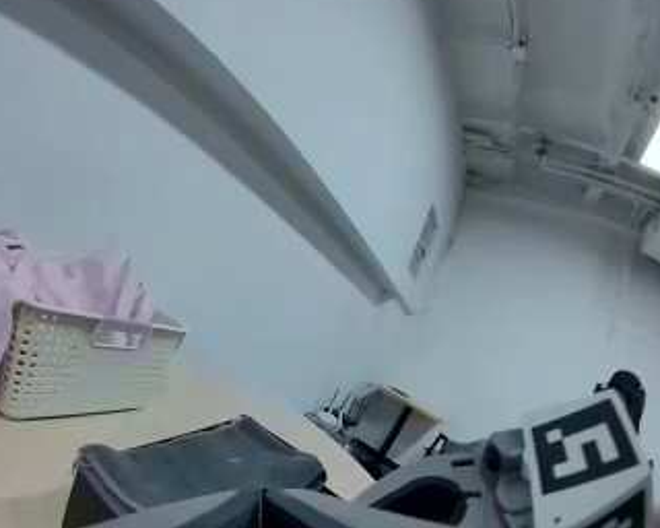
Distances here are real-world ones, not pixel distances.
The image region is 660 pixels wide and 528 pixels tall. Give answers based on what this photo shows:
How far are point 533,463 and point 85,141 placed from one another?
942 mm

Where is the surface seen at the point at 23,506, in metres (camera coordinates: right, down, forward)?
(-0.231, 0.181, 0.118)

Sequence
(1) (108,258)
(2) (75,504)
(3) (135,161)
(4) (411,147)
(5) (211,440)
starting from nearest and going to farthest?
(2) (75,504) < (5) (211,440) < (1) (108,258) < (3) (135,161) < (4) (411,147)

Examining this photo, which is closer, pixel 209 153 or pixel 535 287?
pixel 209 153

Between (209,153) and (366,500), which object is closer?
(366,500)

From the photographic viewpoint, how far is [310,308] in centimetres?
171.4

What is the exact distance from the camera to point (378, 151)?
155.2 cm

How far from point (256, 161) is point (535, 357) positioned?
2.773 m

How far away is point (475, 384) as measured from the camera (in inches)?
103.74

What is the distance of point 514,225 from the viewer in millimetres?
3072

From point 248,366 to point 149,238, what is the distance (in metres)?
0.811

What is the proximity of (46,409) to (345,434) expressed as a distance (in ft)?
7.081

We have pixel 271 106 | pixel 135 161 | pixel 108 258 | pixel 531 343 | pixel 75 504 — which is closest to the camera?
pixel 75 504

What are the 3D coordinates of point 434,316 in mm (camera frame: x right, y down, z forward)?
(1017, 482, 3024)

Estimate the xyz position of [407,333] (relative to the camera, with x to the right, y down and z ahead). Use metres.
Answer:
(0.767, 0.651, 3.031)

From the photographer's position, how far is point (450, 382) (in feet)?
8.903

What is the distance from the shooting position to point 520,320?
2.726m

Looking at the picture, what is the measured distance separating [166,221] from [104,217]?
196mm

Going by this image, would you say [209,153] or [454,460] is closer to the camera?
[454,460]

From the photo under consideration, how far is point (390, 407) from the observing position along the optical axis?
8.736ft

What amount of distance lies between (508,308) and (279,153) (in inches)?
102.23

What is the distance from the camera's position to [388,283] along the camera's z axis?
2298 mm

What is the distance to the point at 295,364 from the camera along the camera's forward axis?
5.708 ft
